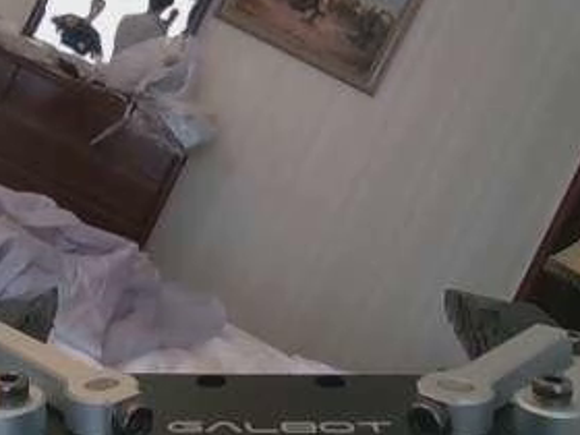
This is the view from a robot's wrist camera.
1. The surface at (454, 19) is how far from the camera, in feet?
Approx. 11.9 ft.
2. How far does the surface at (351, 21) sit from the surface at (483, 166), in feet?
Approx. 2.9 ft.
3. camera to the surface at (483, 166) distance pls
Use feet.
Approx. 12.1 ft.
4. camera to the surface at (187, 266) distance pls
Use feet.
Approx. 12.0 ft.
5. Please report the distance between the lens and the surface at (170, 75). Use feet.
Approx. 10.2 ft.
